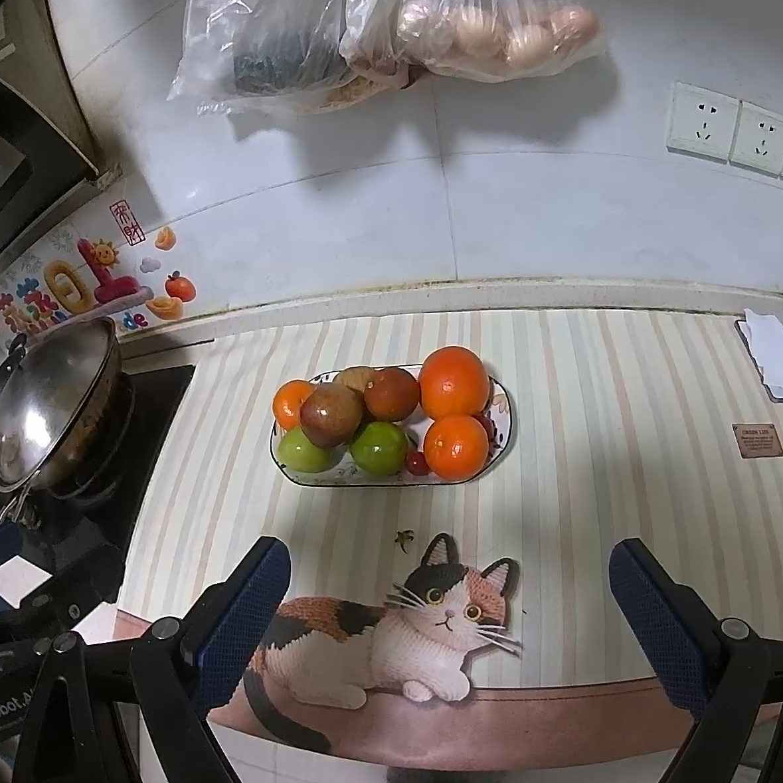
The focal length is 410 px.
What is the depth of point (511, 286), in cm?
52.9
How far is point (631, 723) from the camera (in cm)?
26.8
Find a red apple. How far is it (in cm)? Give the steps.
Position in the image: (332, 415)
Endpoints: (312, 442), (351, 386)
Size in the image = √((351 − 312)² + (442 − 386)²) = 68 px
True size ≈ 6.5 cm
Distance = focal length × true size ÷ size in the image = 410 × 6.5 ÷ 68 = 39.2 cm
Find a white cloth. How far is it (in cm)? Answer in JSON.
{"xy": [776, 360], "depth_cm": 43.4}
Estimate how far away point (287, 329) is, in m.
0.591
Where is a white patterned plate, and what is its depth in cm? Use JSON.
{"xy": [505, 433], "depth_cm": 41.9}
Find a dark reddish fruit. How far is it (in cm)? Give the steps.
Position in the image: (391, 393)
Endpoints: (363, 394), (419, 394)
Size in the image = 419 − 363 = 56 px
True size ≈ 5.4 cm
Distance = focal length × true size ÷ size in the image = 410 × 5.4 ÷ 56 = 39.5 cm
